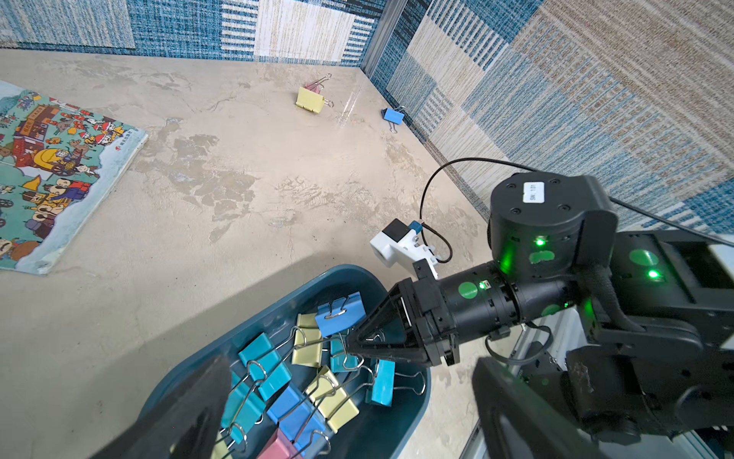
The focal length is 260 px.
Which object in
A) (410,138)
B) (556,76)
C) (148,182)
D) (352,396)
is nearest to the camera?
(352,396)

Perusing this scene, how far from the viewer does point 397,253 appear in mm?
290

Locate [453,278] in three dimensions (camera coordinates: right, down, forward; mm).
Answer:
(89, 48, 232)

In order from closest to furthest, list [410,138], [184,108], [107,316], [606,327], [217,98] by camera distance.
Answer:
[606,327] < [107,316] < [184,108] < [217,98] < [410,138]

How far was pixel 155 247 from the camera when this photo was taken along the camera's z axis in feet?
0.925

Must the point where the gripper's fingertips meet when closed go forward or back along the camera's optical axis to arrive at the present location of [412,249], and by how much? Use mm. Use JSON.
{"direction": "forward", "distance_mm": 182}

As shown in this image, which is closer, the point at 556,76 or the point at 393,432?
the point at 393,432

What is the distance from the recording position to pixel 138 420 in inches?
2.46

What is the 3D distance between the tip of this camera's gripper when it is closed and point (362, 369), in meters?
0.240

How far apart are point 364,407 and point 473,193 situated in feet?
1.764

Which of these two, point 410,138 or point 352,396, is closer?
point 352,396

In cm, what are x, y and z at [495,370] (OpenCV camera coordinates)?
(4.7, 4.7, 8.6)

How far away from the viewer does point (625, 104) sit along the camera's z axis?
438 millimetres

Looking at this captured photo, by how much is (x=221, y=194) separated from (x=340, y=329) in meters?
0.228

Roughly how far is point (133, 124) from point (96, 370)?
282 millimetres

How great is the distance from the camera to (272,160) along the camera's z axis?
1.364 feet

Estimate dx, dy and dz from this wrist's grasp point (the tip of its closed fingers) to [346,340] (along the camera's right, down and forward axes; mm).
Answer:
(-9, 61, 163)

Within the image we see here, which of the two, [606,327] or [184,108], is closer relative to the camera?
[606,327]

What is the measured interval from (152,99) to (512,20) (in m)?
0.658

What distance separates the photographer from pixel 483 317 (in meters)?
0.215

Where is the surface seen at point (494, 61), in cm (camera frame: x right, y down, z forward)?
(30.0, -32.3, 55.2)

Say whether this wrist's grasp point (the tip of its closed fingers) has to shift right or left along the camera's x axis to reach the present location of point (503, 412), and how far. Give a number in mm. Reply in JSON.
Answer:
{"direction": "right", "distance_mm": 47}

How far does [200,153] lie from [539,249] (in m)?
0.408

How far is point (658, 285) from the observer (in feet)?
0.564

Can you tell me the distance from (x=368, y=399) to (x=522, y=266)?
211mm

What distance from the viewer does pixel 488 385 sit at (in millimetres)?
89

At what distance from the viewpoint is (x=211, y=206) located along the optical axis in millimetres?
333
